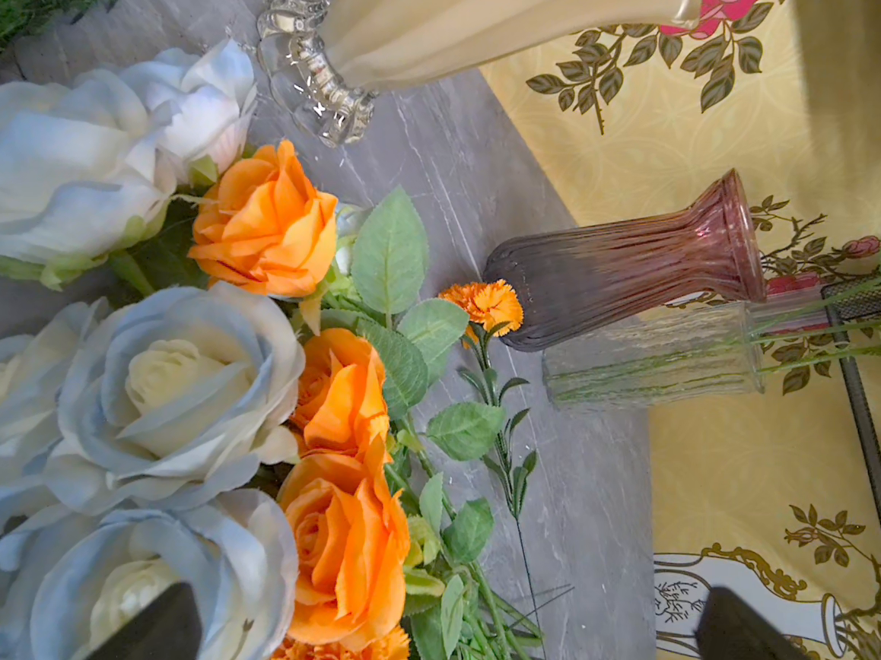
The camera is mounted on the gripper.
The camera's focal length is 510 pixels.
Right now, the marigold located at [490, 303] is 32 centimeters from the gripper tips.
